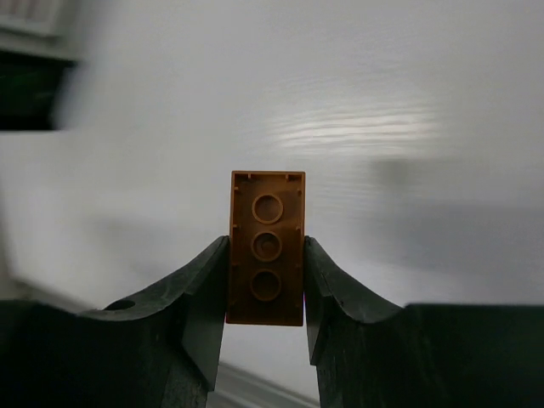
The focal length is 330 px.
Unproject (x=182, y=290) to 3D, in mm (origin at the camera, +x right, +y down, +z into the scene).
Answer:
(-25, 23, 85)

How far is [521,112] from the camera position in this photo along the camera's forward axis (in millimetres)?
165

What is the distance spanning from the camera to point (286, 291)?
136 millimetres

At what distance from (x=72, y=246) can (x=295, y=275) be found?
398 mm

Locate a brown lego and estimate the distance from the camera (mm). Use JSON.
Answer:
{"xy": [265, 256], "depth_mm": 141}

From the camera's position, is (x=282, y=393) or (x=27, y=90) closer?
(x=282, y=393)

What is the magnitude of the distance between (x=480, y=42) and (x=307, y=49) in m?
0.098

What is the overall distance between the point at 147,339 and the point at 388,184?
17.9 centimetres

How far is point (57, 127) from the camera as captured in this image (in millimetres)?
383

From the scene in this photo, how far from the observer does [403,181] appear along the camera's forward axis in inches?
7.95

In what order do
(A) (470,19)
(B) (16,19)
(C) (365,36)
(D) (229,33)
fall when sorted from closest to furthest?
(A) (470,19) → (C) (365,36) → (D) (229,33) → (B) (16,19)

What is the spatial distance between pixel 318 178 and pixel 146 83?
182 millimetres

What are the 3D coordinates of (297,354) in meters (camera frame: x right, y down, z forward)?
(0.015, 0.126, 0.274)

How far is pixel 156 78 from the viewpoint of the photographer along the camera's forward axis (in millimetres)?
288

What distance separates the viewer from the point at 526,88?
0.533ft

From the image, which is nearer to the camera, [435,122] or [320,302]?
[320,302]

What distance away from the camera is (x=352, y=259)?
0.756 feet

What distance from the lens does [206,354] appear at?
9.7cm
